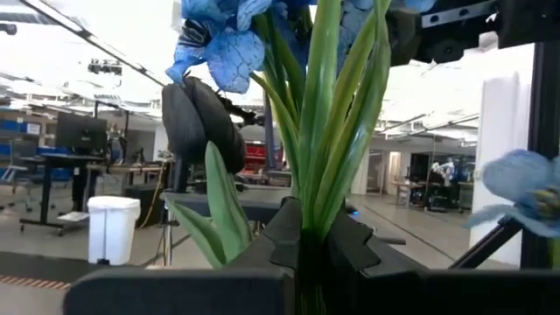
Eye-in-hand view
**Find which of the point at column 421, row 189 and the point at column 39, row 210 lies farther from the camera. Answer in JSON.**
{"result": "point at column 421, row 189"}

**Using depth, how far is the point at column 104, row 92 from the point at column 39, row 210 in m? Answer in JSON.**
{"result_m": 2.00}

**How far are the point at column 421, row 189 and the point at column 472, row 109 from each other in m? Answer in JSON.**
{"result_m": 1.55}

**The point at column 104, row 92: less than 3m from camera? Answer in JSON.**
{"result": false}

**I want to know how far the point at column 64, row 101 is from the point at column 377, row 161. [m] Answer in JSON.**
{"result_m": 5.42}

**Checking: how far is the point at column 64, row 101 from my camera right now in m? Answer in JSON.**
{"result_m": 4.59}

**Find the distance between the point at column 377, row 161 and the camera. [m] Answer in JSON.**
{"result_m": 5.15}

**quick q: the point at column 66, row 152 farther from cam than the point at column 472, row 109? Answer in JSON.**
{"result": false}

